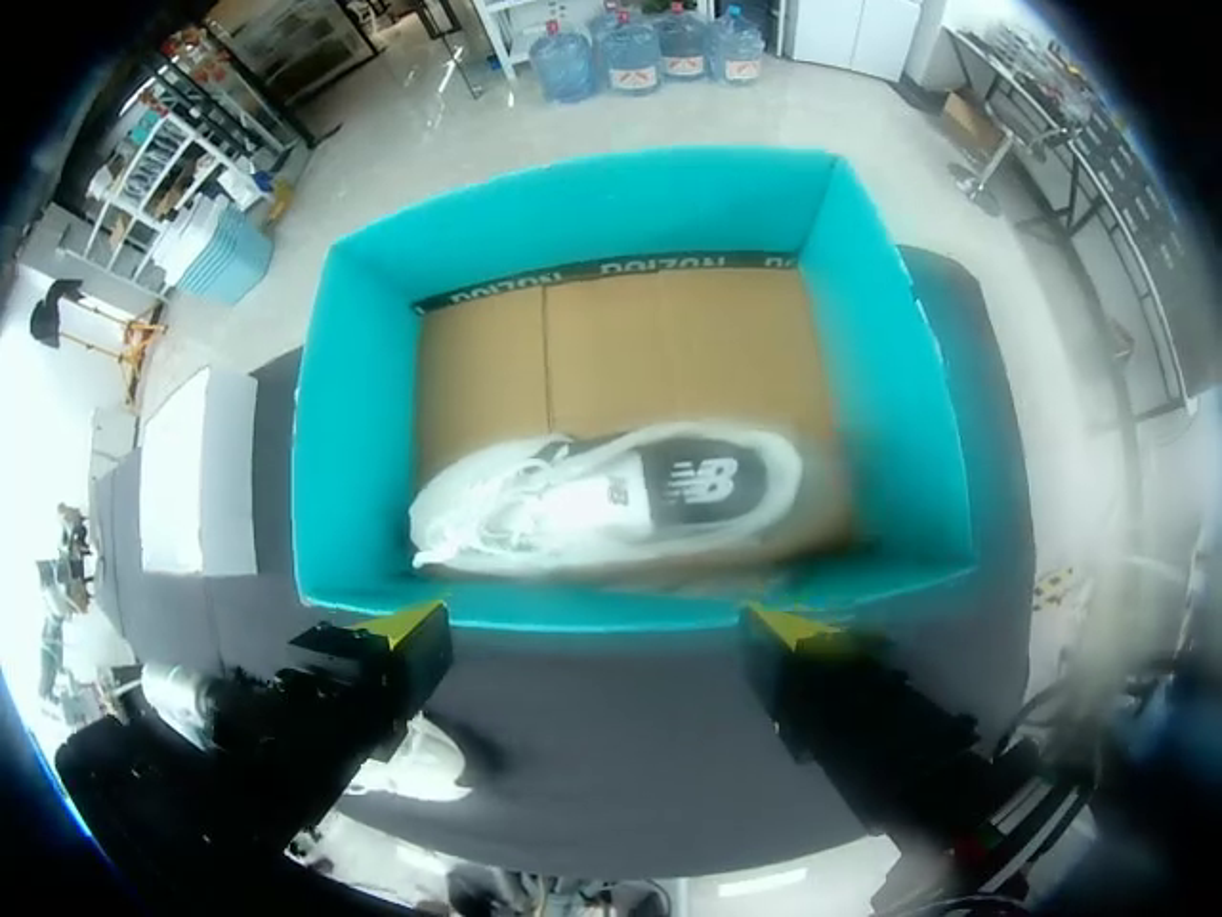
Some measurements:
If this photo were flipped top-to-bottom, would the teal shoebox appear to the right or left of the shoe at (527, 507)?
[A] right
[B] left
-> [A]
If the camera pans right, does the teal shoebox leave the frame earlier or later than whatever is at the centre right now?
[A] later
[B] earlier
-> [A]
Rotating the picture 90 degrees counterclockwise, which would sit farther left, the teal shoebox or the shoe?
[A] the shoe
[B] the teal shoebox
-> [B]
